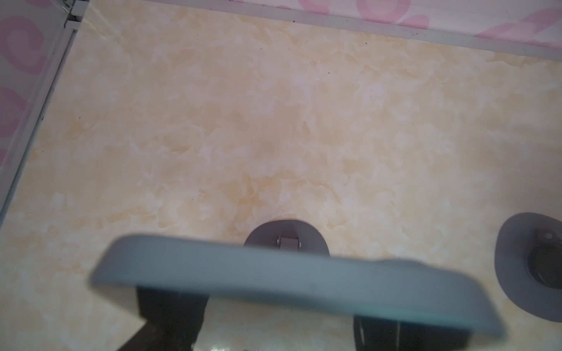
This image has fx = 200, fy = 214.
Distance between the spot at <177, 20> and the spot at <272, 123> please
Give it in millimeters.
163 millimeters

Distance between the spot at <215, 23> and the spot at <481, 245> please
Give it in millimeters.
345 millimeters

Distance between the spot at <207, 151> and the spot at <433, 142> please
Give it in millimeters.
227 millimeters

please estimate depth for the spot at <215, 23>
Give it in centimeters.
22.6 centimeters

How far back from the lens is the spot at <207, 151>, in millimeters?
199 millimeters

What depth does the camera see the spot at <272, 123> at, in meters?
0.203 meters

